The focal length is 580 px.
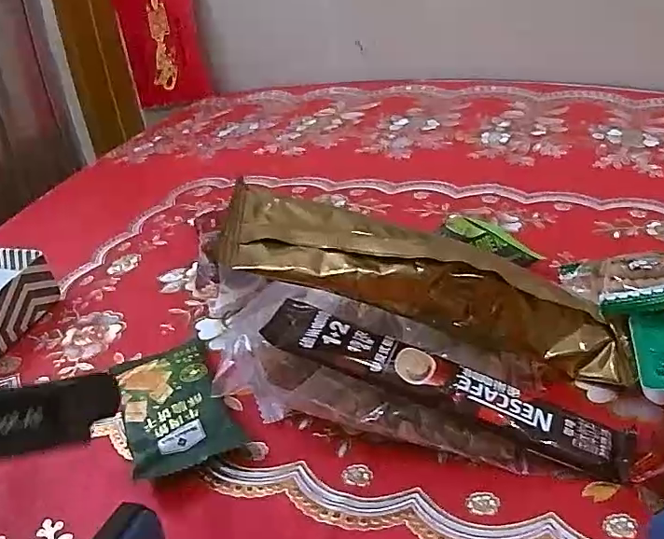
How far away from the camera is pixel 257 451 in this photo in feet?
0.758

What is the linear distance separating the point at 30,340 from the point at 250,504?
219 millimetres

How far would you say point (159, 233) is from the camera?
0.432m

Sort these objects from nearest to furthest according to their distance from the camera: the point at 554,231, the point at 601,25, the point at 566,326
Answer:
1. the point at 566,326
2. the point at 554,231
3. the point at 601,25

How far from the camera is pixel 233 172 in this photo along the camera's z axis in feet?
1.683

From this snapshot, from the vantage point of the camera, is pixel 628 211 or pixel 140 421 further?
pixel 628 211

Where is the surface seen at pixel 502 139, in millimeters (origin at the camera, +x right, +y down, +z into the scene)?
(143, -115, 472)

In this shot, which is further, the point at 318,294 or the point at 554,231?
the point at 554,231

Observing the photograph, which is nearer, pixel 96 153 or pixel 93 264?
pixel 93 264

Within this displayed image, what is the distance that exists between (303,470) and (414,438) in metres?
0.047

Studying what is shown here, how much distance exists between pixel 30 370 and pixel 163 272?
0.111m

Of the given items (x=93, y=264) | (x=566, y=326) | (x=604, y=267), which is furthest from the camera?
(x=93, y=264)

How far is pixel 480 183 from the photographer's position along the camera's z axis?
1.340ft

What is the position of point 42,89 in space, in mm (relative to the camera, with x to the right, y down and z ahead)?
(-458, -291, 790)

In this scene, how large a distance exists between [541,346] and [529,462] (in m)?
0.049

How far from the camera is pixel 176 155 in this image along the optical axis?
600 millimetres

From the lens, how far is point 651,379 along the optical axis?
198mm

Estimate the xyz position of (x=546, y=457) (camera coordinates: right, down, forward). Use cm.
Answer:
(8.0, 7.0, 19.6)

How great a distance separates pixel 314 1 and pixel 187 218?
41.1cm

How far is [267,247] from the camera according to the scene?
0.183 metres

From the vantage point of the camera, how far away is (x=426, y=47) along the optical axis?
0.669 metres

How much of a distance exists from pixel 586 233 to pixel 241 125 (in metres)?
0.438

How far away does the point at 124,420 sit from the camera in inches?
9.84
